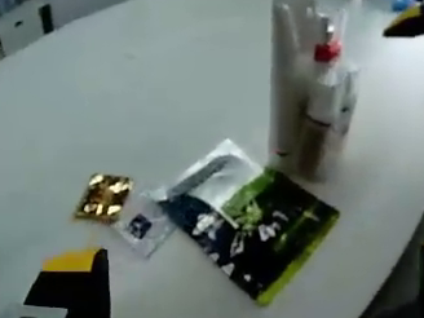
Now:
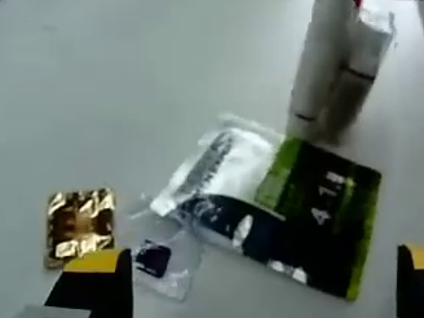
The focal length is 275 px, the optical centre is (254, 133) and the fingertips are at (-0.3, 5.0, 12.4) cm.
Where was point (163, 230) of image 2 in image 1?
[153, 211]
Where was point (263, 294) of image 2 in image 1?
[199, 275]
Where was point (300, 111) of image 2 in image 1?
[274, 147]
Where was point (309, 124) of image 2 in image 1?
[282, 159]
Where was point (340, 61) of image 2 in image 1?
[300, 107]
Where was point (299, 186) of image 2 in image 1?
[259, 206]
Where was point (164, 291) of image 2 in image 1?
[137, 247]
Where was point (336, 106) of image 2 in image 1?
[305, 148]
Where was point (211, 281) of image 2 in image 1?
[170, 252]
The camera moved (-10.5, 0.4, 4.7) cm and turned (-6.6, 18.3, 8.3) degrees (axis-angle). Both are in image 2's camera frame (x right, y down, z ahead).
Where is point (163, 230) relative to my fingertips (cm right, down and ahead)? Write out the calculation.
In image 1: (153, 211)
Lens distortion: significant, but it mostly cancels in the depth
Corrected for the turn = (153, 211) rotated by (6.6, -18.3, -8.3) degrees = (55, 211)
Shift in x = 55 − 163 = -108 px
Pixels from centre = 55 − 254 = -199 px
Depth = (focal length × move right − pixels from centre × move ahead) ÷ shift = (275 × (-10.5) − (-199) × 4.7) ÷ (-108) = (-2887.5 − (-935.3)) ÷ (-108) = -1952.2 ÷ (-108) = 18.1 cm
Right of the camera ≈ -6.6 cm
Down from the camera ≈ 7.0 cm
Offset = (right, down, depth) − fingertips = (-6.6, 7.0, 18.1) − (-0.3, 5.0, 12.4) = (-6.3, 2.0, 5.7) cm
Between the fingers? no
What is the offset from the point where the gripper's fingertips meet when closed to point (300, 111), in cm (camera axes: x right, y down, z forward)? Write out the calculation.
In image 1: (274, 147)
Lens distortion: small
Corrected for the turn = (274, 147) rotated by (6.6, -18.3, -8.3) degrees = (184, 118)
Shift in x = 184 − 300 = -116 px
Pixels from centre = 184 − 254 = -70 px
Depth = (focal length × move right − pixels from centre × move ahead) ÷ shift = (275 × (-10.5) − (-70) × 4.7) ÷ (-116) = (-2887.5 − (-329)) ÷ (-116) = -2558.5 ÷ (-116) = 22.1 cm
Right of the camera = (x − centre x) × depth ÷ focal length = (300 − 254) × 22.1 ÷ 275 = 3.7 cm
Down from the camera = (y − centre y) × depth ÷ focal length = (111 − 133) × 22.1 ÷ 275 = -1.8 cm
Offset = (right, down, depth) − fingertips = (3.7, -1.8, 22.1) − (-0.3, 5.0, 12.4) = (4.0, -6.8, 9.7) cm
Between the fingers? no
